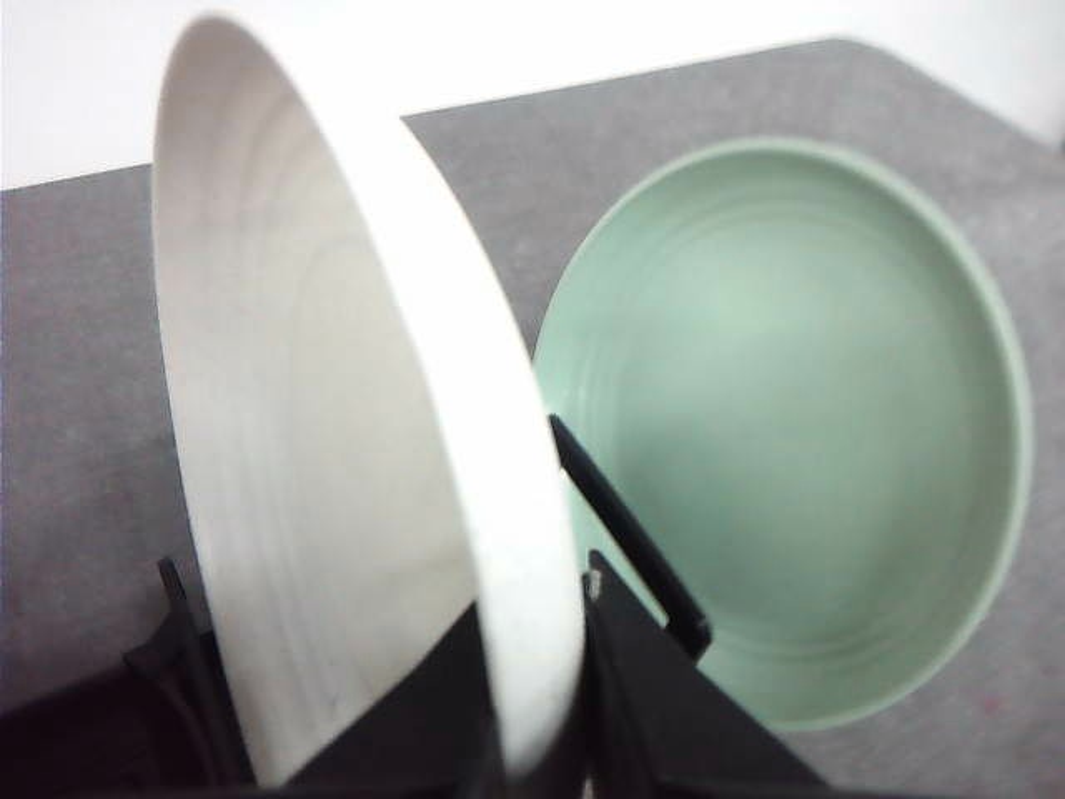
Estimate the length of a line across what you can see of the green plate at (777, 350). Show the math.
True size ≈ 18.8 cm
Edge pixels: (668, 166), (951, 652)
Apparent size = √((951 - 668)² + (652 - 166)²) = 562 px
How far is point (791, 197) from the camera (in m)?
0.269
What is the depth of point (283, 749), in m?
0.219
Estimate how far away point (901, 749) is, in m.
0.310
